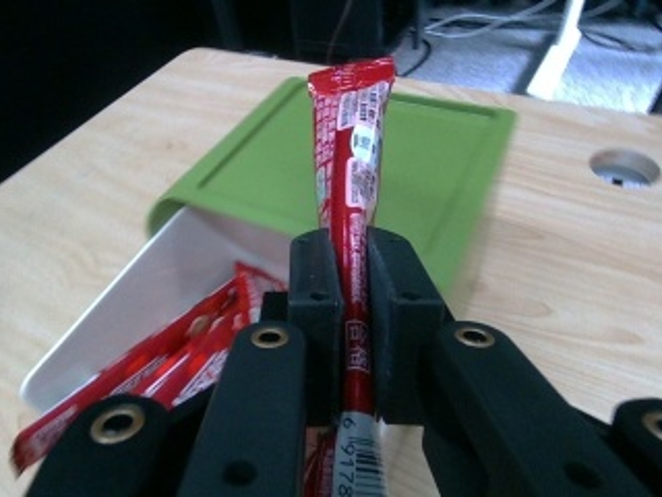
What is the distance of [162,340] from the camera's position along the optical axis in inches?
8.76

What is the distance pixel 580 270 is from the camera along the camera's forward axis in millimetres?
319

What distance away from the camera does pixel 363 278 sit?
9.9 cm

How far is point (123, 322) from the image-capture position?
209 millimetres

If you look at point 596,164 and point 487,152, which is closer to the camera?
point 487,152

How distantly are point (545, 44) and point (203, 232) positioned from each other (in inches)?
72.91

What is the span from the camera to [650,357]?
275mm

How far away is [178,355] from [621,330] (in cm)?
26.3

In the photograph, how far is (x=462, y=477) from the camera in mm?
66

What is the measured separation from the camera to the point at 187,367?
0.684 ft

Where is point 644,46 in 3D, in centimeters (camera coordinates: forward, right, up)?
(160.8, 107.2, 69.3)

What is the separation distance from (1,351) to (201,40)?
1.251m

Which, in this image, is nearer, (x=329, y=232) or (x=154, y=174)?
(x=329, y=232)

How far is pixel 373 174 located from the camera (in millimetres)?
118

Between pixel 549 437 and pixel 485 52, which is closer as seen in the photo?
pixel 549 437

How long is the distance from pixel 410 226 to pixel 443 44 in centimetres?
183.4

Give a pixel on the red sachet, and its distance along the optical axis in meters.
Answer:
(352,156), 0.120 meters

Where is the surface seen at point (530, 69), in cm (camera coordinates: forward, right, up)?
(160.1, 68.9, 62.2)
